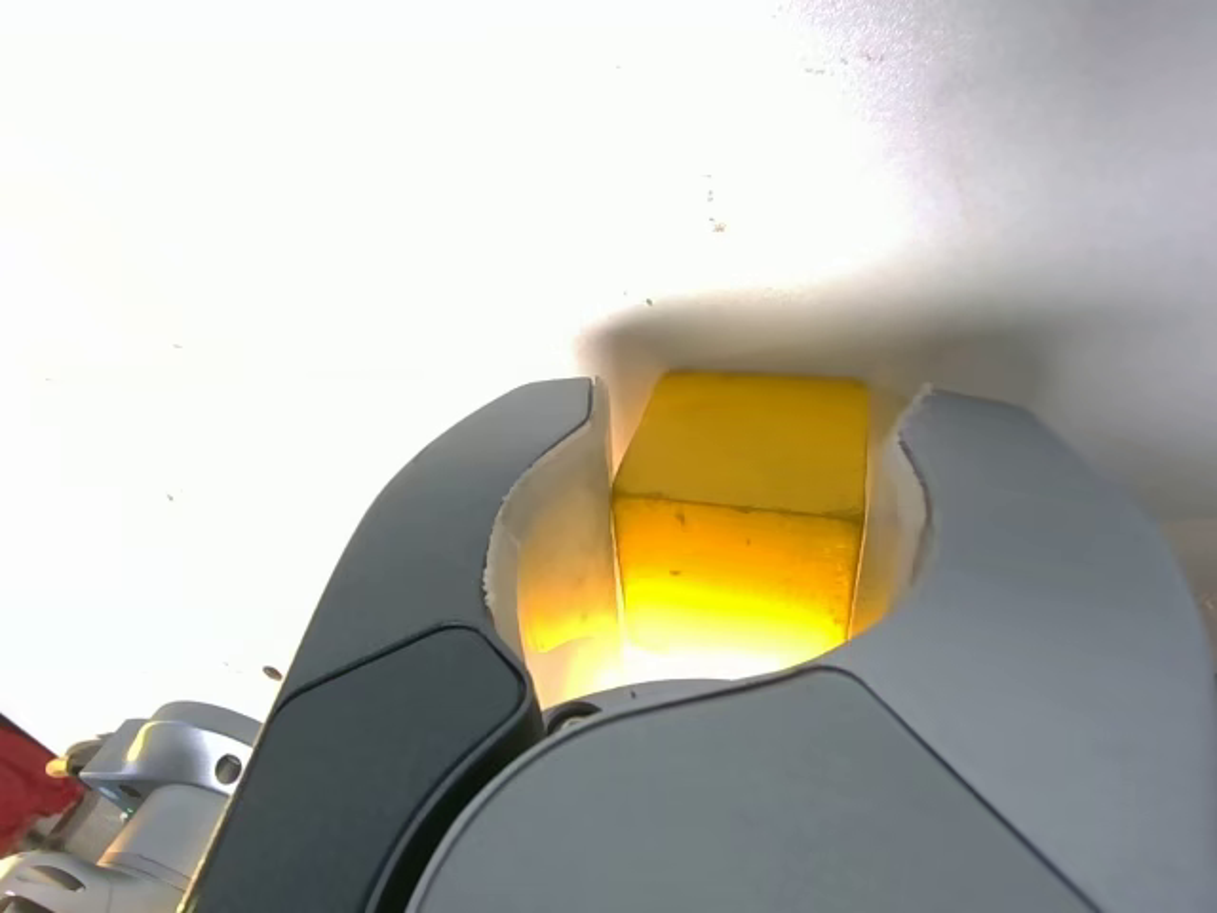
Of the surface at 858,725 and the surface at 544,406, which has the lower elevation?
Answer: surface at 544,406
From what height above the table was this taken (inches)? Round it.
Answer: 5
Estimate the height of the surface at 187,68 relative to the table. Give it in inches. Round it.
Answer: 0
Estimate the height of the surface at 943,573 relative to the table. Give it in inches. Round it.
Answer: 3
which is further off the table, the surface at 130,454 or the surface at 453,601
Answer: surface at 453,601
